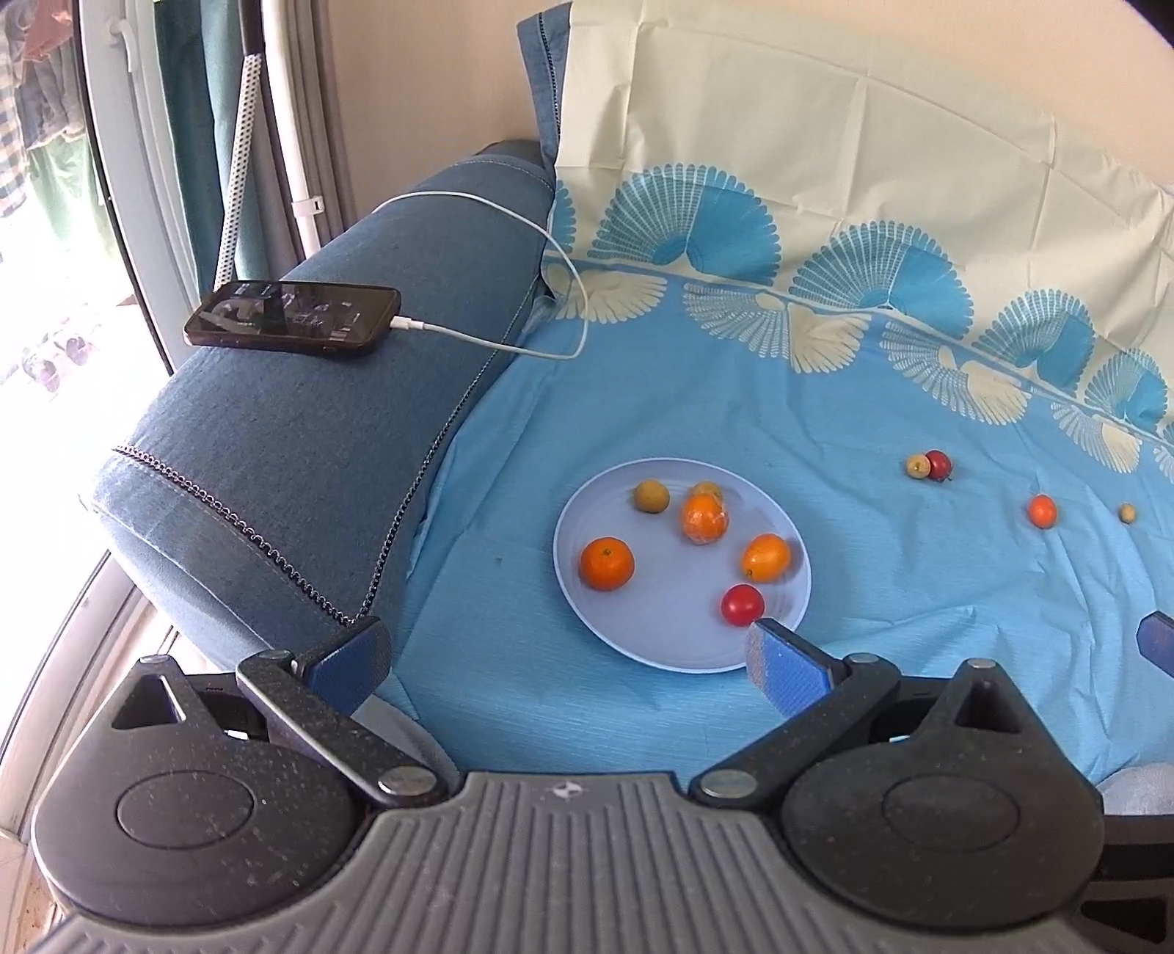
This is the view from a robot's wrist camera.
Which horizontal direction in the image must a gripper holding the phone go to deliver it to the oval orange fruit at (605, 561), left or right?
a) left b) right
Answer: b
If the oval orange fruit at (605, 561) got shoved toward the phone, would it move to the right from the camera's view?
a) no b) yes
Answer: a
